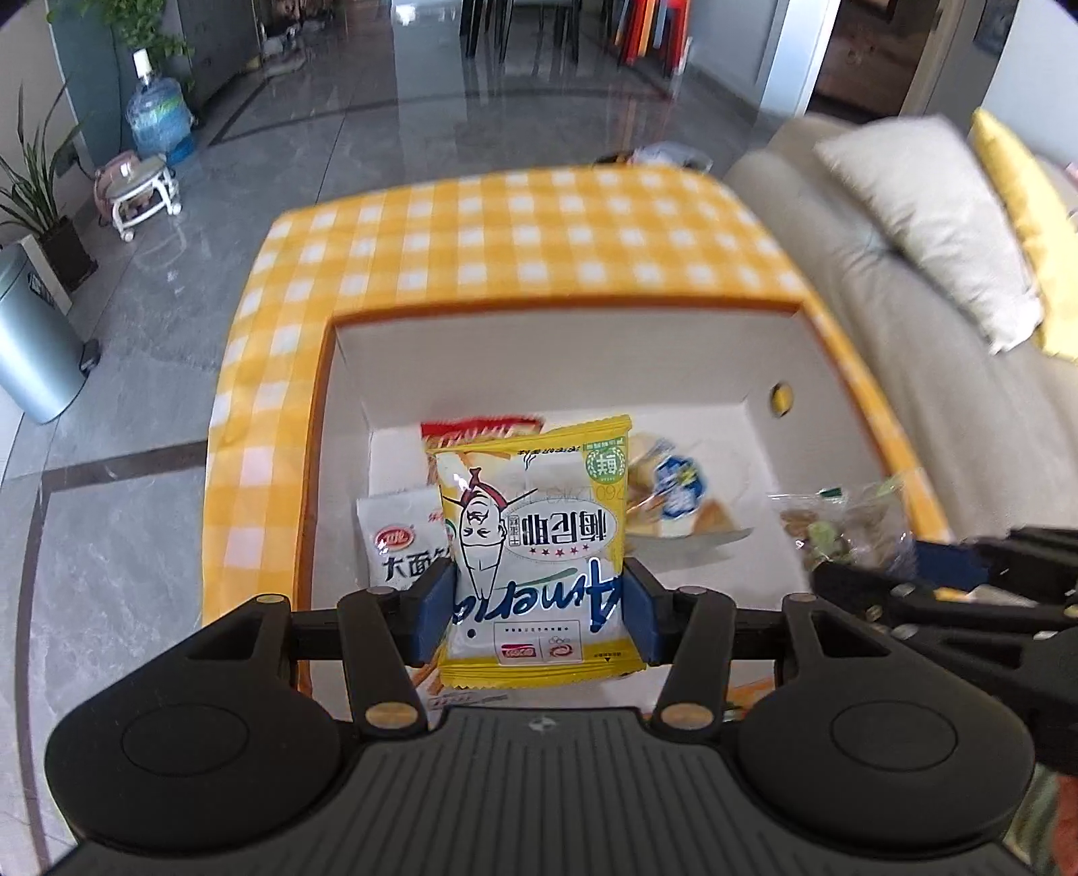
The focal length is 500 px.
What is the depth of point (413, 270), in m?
0.438
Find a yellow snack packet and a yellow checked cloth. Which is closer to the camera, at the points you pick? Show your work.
Yellow snack packet: pixel (533, 506), depth: about 14.4 cm
Yellow checked cloth: pixel (597, 232), depth: about 48.5 cm
Comparison: 14.4 < 48.5
Closer: yellow snack packet
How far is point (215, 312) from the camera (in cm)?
95.4
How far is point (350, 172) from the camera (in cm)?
130.5
